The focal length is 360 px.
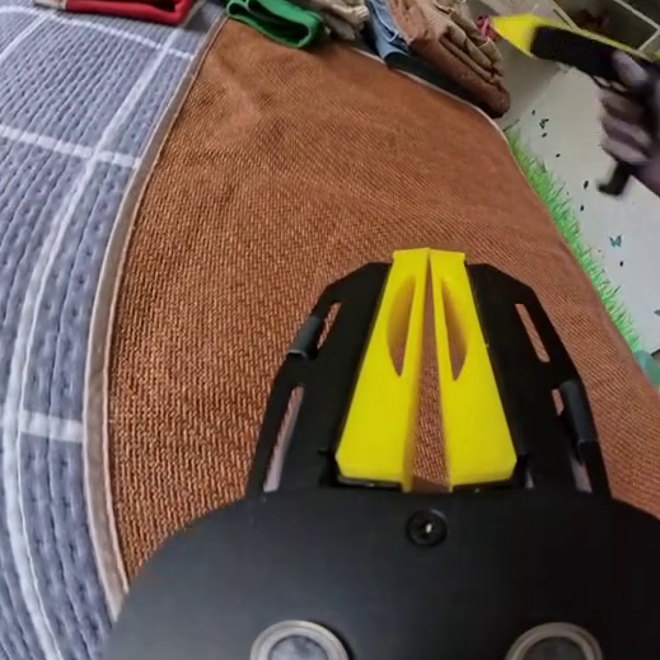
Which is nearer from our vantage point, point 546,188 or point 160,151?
point 160,151

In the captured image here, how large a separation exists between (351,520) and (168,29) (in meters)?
0.595

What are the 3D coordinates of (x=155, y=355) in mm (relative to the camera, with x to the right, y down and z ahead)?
(-115, 20, 230)

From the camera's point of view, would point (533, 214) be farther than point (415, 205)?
Yes

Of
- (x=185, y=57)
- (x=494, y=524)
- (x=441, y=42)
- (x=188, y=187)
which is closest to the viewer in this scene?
(x=494, y=524)

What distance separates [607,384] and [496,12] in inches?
63.09

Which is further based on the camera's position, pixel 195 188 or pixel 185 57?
pixel 185 57

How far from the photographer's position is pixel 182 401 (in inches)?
8.86

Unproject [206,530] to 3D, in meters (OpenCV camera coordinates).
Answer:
(-0.023, 0.036, 0.059)

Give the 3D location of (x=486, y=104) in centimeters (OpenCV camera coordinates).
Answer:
(38.8, -58.6, 74.2)

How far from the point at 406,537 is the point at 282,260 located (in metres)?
0.279

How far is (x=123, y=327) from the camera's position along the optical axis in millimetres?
227

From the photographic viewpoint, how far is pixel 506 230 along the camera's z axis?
0.518 metres

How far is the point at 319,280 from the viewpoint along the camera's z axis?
1.041 ft

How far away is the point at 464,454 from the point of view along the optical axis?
0.067 metres

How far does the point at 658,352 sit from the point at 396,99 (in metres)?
1.625

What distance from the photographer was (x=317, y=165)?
390 mm

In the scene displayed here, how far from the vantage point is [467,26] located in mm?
564

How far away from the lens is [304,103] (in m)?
0.436

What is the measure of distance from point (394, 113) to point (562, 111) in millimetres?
1694

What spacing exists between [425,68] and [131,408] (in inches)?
32.83

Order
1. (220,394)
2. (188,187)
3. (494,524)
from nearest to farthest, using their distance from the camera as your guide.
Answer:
(494,524) < (220,394) < (188,187)

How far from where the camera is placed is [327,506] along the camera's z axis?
0.192ft
